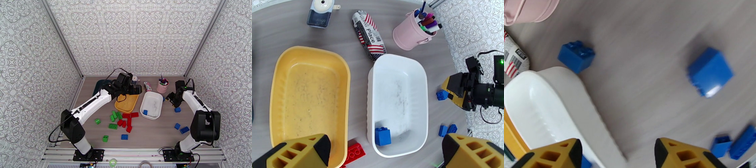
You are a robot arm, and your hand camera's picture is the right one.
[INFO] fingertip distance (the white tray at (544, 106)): 19.8 cm.
